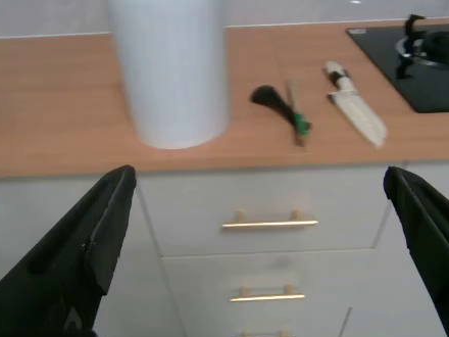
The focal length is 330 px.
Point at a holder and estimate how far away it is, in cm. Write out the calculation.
Pixel: (167, 70)
Edge pixels: (123, 76), (226, 68)
Span in the image = √((226 − 123)² + (76 − 68)²) = 103 px
True span ≈ 11.5 cm
Distance = focal length × true span / span in the image = 330 × 11.5 / 103 = 36.8 cm
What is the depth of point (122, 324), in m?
0.690
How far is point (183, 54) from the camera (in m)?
0.335
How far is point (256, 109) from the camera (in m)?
0.463
